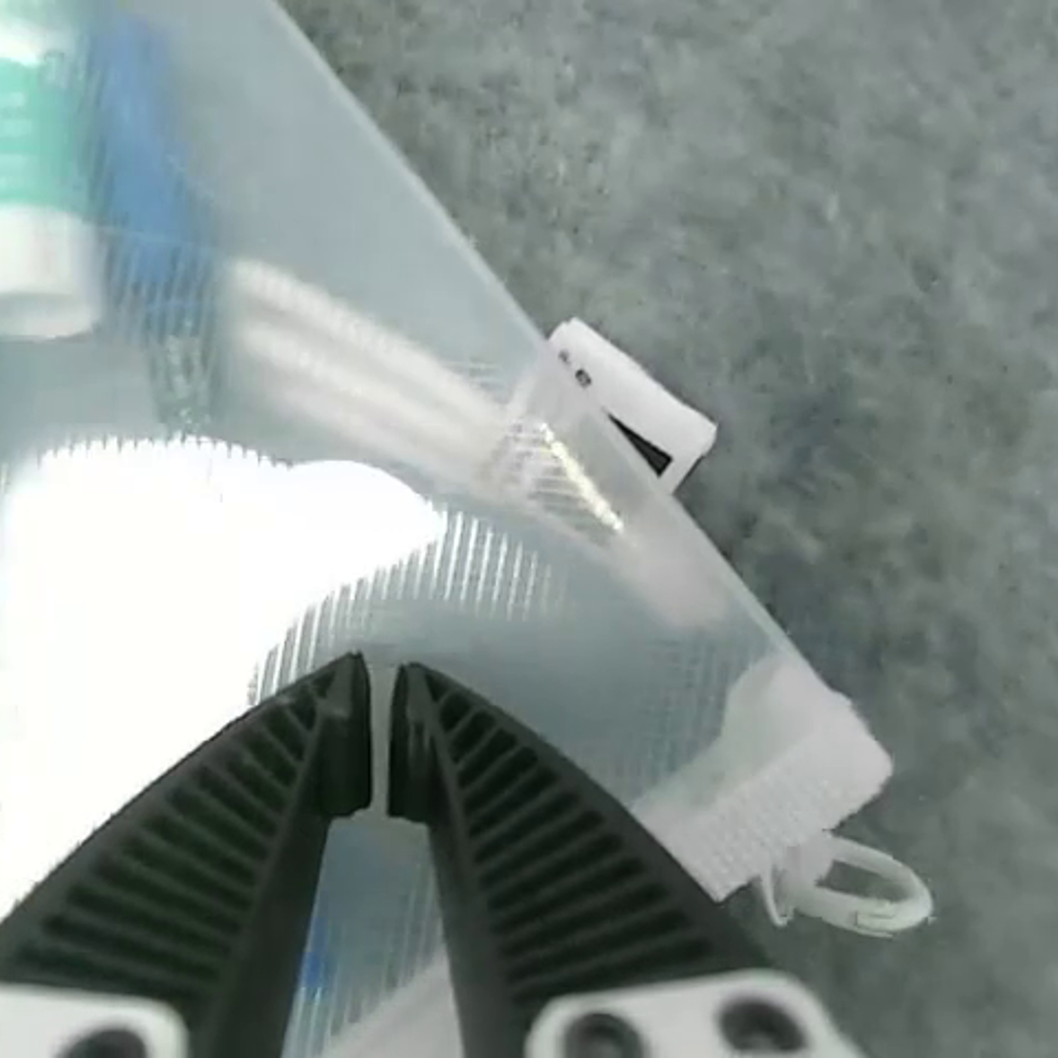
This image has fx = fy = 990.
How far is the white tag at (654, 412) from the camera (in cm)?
16.2
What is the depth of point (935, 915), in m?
0.155
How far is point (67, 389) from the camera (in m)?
0.145
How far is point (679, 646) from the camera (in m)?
0.144
